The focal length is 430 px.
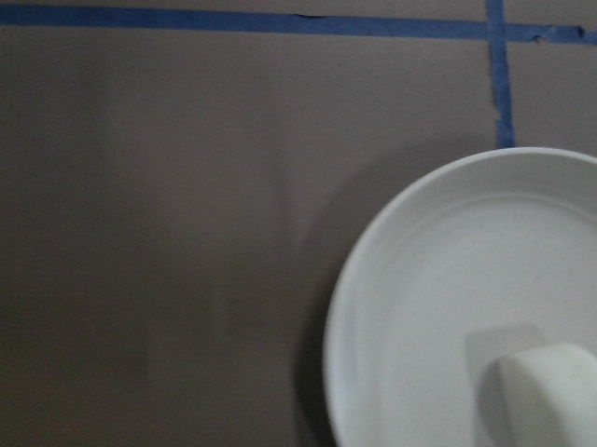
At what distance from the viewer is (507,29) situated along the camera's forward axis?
232 mm

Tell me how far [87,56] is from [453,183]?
18.4cm

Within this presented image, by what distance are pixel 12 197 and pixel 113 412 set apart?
0.108m

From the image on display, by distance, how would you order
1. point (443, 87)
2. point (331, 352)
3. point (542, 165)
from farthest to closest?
point (443, 87) → point (542, 165) → point (331, 352)

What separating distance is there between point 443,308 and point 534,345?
50 mm

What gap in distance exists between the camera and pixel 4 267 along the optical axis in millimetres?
196

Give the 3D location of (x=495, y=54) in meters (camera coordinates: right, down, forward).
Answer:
(0.105, -0.091, 0.230)

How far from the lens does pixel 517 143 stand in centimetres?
22.6

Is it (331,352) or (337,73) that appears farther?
(337,73)

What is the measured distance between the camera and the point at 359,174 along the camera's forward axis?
0.217 meters

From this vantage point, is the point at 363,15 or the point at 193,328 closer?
the point at 193,328

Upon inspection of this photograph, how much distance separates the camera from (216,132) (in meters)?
0.211

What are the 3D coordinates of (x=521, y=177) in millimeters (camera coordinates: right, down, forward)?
(108, -24, 209)

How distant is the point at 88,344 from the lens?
0.196 meters

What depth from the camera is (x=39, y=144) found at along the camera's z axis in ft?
0.661

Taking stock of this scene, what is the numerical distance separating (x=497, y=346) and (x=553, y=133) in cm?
11.6

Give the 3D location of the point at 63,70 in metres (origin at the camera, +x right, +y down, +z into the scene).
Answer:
(-0.111, -0.074, 0.205)

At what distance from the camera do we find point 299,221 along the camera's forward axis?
0.212 metres

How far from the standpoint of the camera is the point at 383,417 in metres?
0.200

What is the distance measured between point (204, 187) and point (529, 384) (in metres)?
0.173

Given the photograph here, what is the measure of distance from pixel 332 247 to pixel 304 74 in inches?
3.46

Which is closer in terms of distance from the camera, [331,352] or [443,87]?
[331,352]

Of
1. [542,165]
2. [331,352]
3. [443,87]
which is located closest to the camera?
[331,352]
